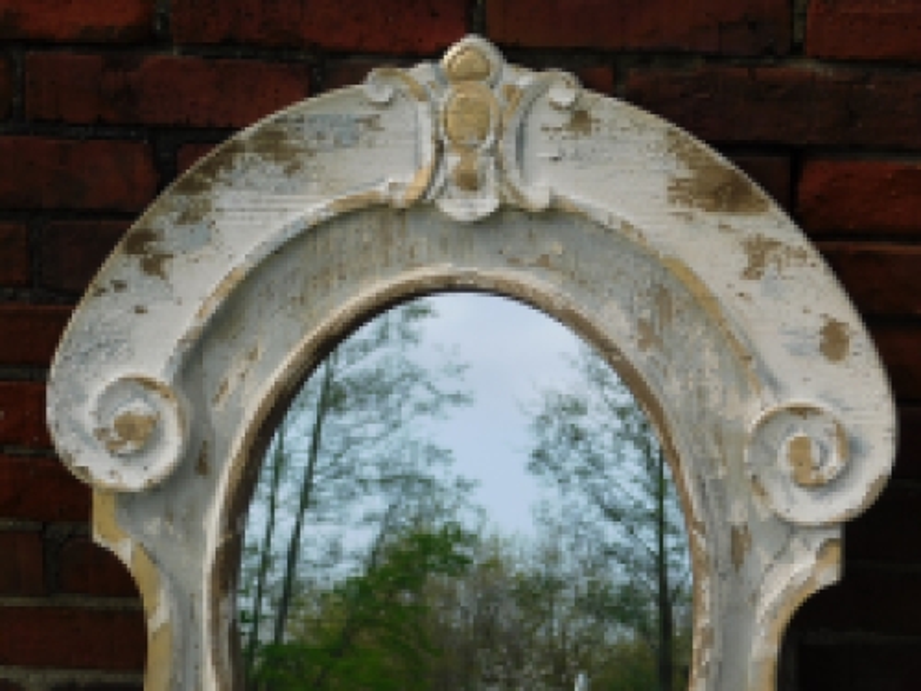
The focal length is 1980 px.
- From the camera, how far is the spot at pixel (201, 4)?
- 4.8 feet, roughly.
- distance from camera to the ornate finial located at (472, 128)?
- That's 4.4 feet.
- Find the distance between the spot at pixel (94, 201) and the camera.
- Estimated at 4.8 feet.
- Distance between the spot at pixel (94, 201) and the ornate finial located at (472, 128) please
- Best guess: 1.0 feet.
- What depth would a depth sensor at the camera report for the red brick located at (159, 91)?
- Estimated at 4.8 feet.
